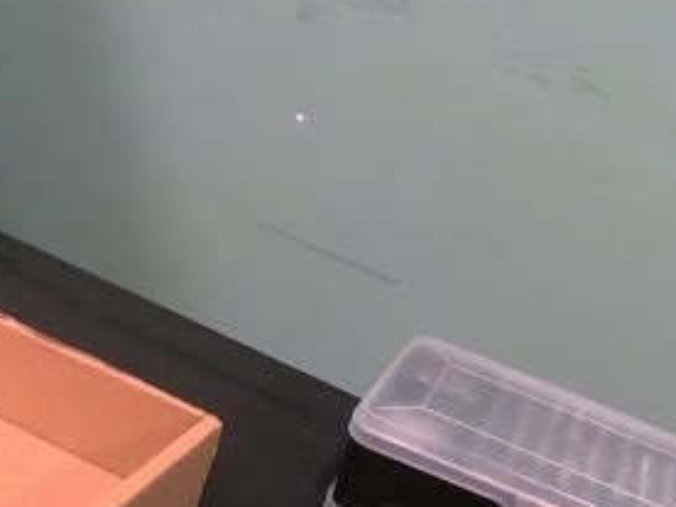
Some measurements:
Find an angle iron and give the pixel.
angle iron not visible
Locate the black case with one point.
(547, 503)
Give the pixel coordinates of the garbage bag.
no garbage bag in view
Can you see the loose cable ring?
no
What's the front-to-back distance from pixel (667, 476) to pixel (439, 214), relative to the camera? Give it in mm.
338 millimetres
